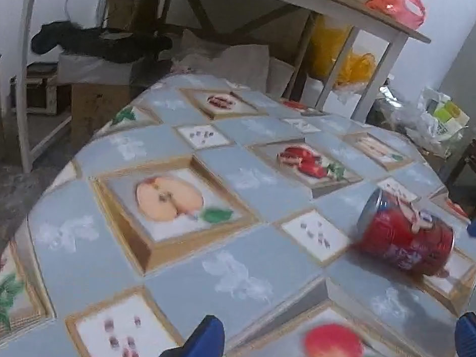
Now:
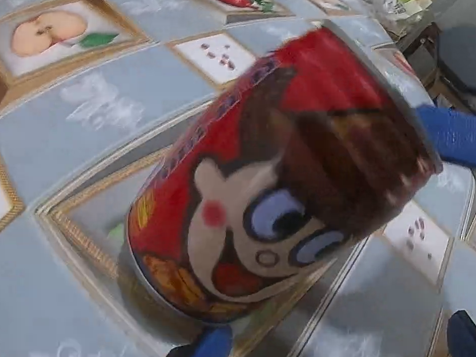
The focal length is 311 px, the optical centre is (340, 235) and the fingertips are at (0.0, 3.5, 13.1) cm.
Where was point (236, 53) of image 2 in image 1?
[328, 231]
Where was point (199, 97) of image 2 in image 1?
[311, 274]
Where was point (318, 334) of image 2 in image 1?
out of view
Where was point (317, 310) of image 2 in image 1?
out of view
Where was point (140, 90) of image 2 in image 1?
[265, 269]
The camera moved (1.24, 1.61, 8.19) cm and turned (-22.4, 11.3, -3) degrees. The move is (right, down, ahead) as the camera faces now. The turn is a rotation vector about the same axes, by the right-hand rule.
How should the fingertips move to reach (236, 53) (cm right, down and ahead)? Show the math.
In image 1: (328, 231)
Lens distortion: too large to triangulate
Estimated depth ~ 20.7 cm
Right of the camera ~ -8.3 cm
Down from the camera ~ -14.5 cm
Offset = (right, down, depth) - fingertips = (-8.3, -14.5, 20.7) - (0.0, 3.5, 13.1) = (-8.3, -18.0, 7.6) cm
Between the fingers? no
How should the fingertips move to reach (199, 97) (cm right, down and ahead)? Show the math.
In image 1: (311, 274)
Lens distortion: too large to triangulate
Estimated depth ~ 16.7 cm
Right of the camera ~ -8.9 cm
Down from the camera ~ -8.7 cm
Offset = (right, down, depth) - fingertips = (-8.9, -8.7, 16.7) - (0.0, 3.5, 13.1) = (-8.9, -12.2, 3.6) cm
Between the fingers? no
